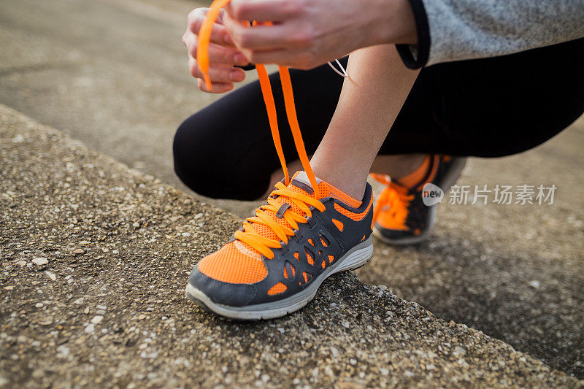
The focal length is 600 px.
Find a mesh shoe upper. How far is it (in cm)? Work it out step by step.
Position in the image: (290, 252)
Opposite edges: (206, 293), (371, 203)
Apparent size = sqrt((371 - 206)**2 + (293 - 203)**2) = 188 px
Real size ~ 23.6 cm
Distance from the camera = focal length * real size / apparent size = 600 * 23.6 / 188 = 75.3 cm
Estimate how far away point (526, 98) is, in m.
0.893
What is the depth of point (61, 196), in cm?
95.2
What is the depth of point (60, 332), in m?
0.692
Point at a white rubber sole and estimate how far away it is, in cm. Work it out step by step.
Position in the image: (291, 301)
Opposite edges: (202, 306), (371, 255)
Apparent size = sqrt((371 - 202)**2 + (306 - 255)**2) = 177 px
Real size ~ 21.9 cm
Distance from the camera = focal length * real size / apparent size = 600 * 21.9 / 177 = 74.2 cm
